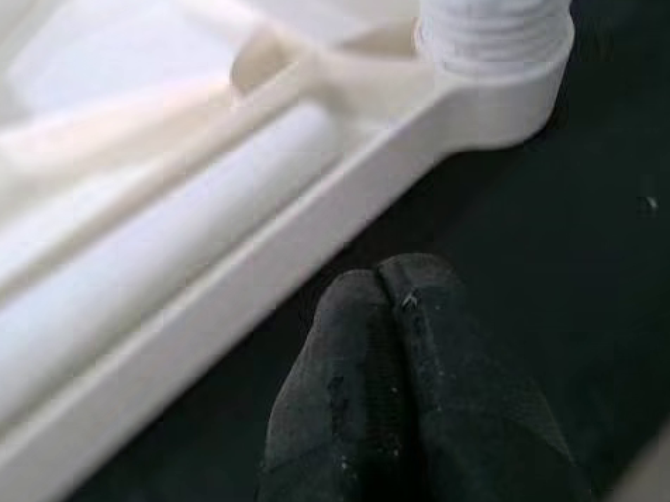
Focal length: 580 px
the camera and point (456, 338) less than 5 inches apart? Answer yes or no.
Yes.
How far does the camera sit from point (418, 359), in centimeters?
6.8 centimeters.
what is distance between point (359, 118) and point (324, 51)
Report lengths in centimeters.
2.6 centimeters.
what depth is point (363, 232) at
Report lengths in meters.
0.181 meters.
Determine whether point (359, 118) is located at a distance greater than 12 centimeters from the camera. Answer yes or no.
Yes.
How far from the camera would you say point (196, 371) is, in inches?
6.3 inches.
